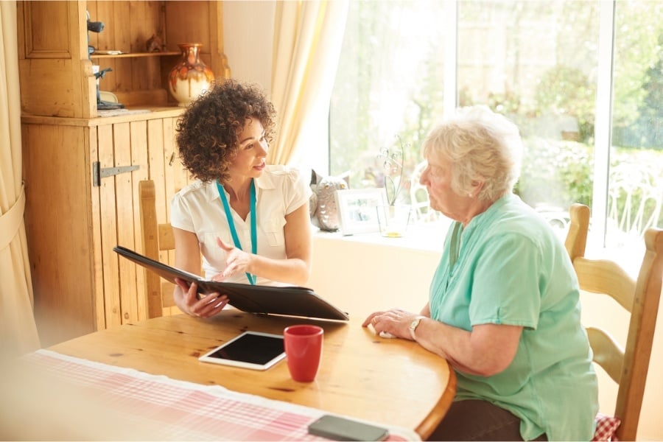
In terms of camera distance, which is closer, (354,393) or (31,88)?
(354,393)

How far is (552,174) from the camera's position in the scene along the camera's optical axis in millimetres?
3137

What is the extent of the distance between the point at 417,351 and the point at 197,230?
84cm

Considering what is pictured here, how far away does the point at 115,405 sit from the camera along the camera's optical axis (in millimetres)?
1330

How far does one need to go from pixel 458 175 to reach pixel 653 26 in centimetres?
165

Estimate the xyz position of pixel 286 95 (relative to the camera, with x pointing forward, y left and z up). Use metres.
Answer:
(3.31, 0.19, 0.55)

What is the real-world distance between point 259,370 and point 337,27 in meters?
2.05

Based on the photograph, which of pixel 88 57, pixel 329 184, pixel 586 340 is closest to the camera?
pixel 586 340

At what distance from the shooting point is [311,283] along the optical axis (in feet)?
11.2

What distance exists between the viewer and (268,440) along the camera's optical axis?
1180 mm

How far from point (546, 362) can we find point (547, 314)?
99 millimetres

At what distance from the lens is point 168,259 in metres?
3.25

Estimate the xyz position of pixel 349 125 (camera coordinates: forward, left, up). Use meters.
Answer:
(3.59, -0.09, 0.45)

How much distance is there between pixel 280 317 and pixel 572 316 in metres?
0.68

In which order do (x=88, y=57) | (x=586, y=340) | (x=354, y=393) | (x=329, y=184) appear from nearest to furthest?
(x=354, y=393) < (x=586, y=340) < (x=88, y=57) < (x=329, y=184)

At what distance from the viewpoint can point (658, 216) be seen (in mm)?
2949

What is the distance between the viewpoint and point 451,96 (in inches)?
130

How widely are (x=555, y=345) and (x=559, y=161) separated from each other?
1.70m

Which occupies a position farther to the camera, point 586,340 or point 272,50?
point 272,50

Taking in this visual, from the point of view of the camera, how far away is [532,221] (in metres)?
1.57

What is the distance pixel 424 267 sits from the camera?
3.08 meters

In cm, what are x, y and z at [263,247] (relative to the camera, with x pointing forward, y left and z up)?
(221, 20, -8)

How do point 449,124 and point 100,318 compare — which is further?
point 100,318
